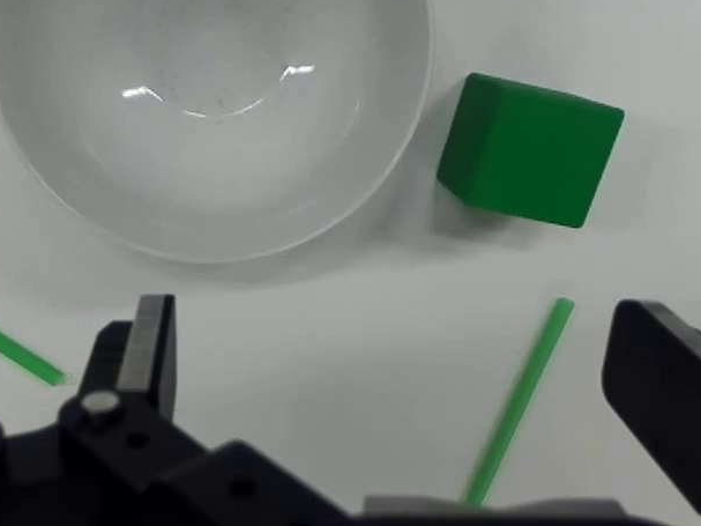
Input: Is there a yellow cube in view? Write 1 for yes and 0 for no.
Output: 0
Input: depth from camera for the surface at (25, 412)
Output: 15.5 inches
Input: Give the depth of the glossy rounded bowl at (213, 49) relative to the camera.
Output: 13.4 inches
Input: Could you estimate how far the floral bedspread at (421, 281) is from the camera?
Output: I don't see the floral bedspread anywhere in the frame.
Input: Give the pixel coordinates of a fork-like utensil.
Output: This image doesn't seem to have a fork-like utensil in it.
